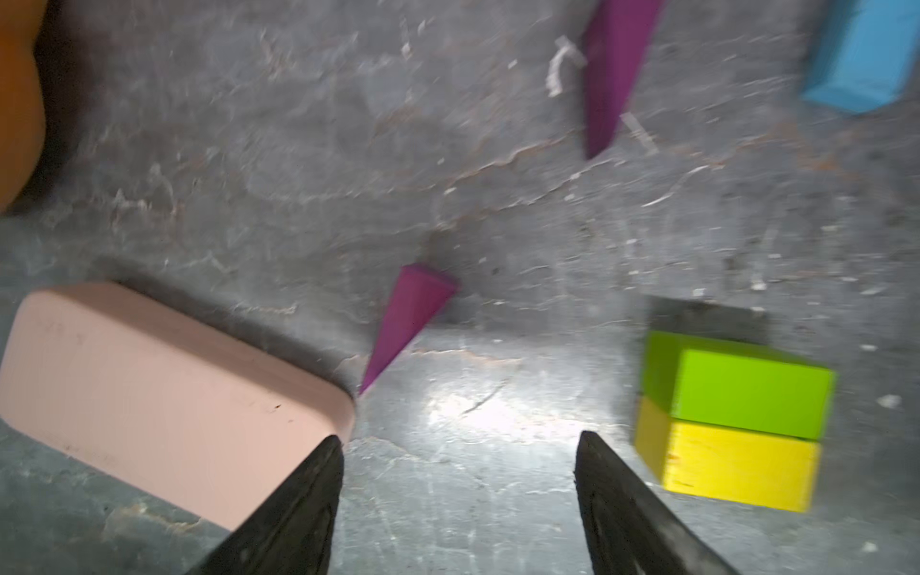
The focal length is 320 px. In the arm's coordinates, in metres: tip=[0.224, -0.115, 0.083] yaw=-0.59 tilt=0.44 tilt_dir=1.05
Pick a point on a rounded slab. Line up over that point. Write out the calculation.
Rounded slab: at (163, 393)
Where the gripper would land: (463, 374)
Error right in the image ≈ -0.136 m
Error up in the image ≈ -0.001 m
Image right, in the arm's axes = (cos(yaw), sin(yaw)) = (cos(-0.59), sin(-0.59)) = (0.831, -0.556)
Image up, in the arm's axes = (-sin(yaw), cos(yaw)) = (0.556, 0.831)
Move = error right × image right + error up × image up = -0.136 × (0.831, -0.556) + (-0.001) × (0.556, 0.831) = (-0.114, 0.075) m
Goal = tip + move = (0.224, -0.115) + (-0.114, 0.075) = (0.110, -0.040) m
Distance to move = √((-0.114)² + 0.075²) = 0.136 m
Already lined up (within 0.02 m)? 0.136 ≥ 0.02, so no
